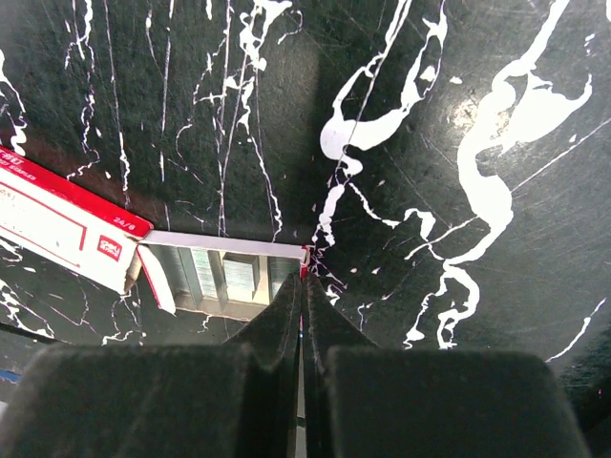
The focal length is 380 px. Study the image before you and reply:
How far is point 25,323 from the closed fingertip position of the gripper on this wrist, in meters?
0.190

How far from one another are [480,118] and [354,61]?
37 mm

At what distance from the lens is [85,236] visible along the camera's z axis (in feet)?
0.475

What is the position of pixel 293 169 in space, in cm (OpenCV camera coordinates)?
(-0.4, -2.1, 12.2)

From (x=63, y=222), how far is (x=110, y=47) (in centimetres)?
7.0

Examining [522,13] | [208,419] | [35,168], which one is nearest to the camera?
[208,419]

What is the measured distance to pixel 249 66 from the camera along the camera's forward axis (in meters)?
0.105

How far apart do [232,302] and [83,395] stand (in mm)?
136

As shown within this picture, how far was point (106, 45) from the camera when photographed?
11.0cm

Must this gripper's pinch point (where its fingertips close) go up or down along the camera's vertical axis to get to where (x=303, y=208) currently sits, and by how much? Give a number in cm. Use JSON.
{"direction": "up", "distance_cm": 2.8}

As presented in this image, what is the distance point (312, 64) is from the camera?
101 mm

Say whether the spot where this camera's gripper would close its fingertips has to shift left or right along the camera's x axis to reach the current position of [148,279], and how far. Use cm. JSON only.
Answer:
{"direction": "left", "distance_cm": 6.6}

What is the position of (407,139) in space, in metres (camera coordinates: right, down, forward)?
(0.029, -0.027, 0.108)

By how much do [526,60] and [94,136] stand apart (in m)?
0.135

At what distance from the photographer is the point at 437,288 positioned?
14.1cm

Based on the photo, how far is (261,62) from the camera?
104mm

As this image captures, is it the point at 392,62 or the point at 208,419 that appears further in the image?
the point at 392,62

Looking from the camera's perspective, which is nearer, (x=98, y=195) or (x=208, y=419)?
(x=208, y=419)

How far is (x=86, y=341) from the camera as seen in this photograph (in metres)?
0.223

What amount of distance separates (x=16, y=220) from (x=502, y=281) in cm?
18.8

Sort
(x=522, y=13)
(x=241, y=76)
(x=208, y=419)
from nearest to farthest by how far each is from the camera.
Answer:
(x=208, y=419)
(x=522, y=13)
(x=241, y=76)

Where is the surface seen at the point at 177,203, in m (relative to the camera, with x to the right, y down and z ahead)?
(-0.049, -0.011, 0.142)

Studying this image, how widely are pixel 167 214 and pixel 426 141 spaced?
9.9cm

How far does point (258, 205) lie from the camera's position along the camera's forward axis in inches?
5.29

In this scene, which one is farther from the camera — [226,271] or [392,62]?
[226,271]

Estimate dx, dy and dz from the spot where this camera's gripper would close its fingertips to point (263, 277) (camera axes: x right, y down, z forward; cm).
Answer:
(-1.6, -0.2, 0.1)

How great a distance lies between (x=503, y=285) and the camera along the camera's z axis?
13.3 centimetres
